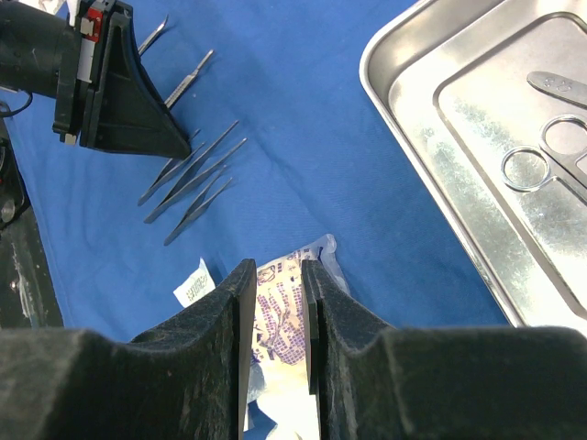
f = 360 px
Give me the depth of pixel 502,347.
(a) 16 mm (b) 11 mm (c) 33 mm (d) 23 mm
c
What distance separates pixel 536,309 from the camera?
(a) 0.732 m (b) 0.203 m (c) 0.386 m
b
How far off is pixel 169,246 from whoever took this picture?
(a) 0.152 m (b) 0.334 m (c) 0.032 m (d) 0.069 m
b
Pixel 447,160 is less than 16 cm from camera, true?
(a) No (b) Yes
a
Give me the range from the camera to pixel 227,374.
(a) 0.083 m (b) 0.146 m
a
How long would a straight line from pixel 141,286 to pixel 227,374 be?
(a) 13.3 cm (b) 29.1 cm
b
